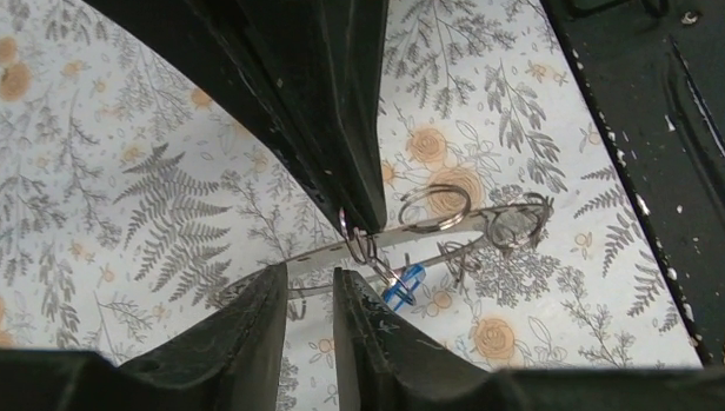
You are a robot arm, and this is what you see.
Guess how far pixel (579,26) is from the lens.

Roughly 15.4 inches.

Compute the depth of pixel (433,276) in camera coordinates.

Roughly 14.6 inches.

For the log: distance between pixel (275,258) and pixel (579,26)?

Roughly 11.2 inches.

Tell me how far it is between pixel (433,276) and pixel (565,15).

Roughly 8.6 inches.

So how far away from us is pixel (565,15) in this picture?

Roughly 15.5 inches.

